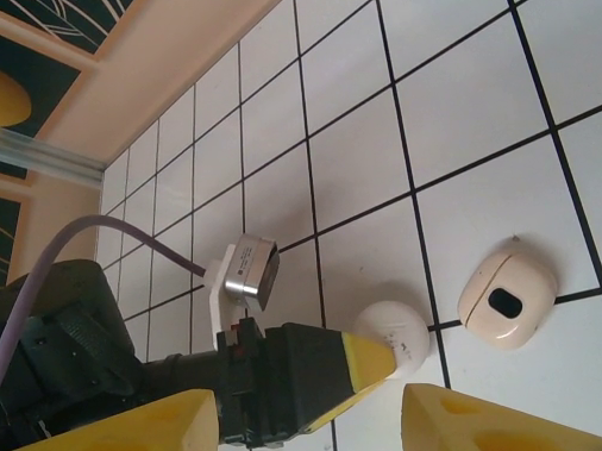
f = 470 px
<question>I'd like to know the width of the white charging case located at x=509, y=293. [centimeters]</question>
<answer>4</answer>
